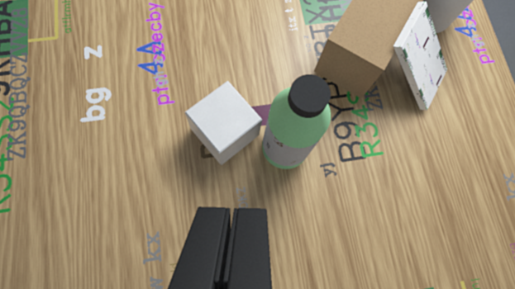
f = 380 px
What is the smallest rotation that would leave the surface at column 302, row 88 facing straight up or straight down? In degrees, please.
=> 0
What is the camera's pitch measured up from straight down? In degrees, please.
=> 16
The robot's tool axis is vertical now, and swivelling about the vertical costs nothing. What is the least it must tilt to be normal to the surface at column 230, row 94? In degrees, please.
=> 0
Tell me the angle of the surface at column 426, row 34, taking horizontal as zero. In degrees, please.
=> 48
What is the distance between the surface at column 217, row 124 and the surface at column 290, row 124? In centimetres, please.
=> 9
